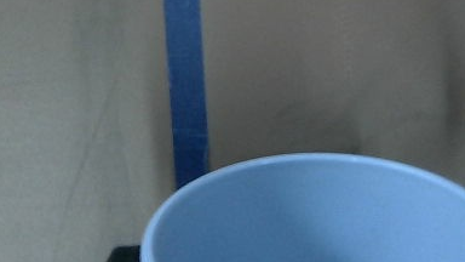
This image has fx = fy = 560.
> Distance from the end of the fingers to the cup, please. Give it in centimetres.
The fingertips are 1.8 centimetres from the cup.
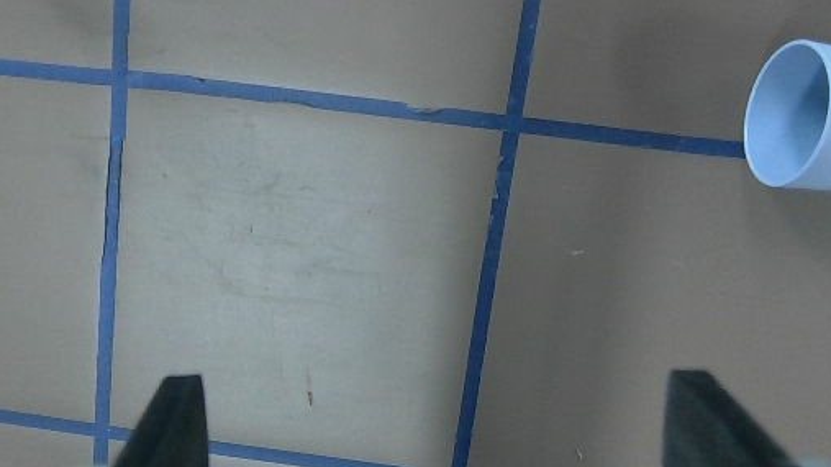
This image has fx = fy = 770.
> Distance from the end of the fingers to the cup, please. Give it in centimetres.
The fingertips are 35.0 centimetres from the cup.
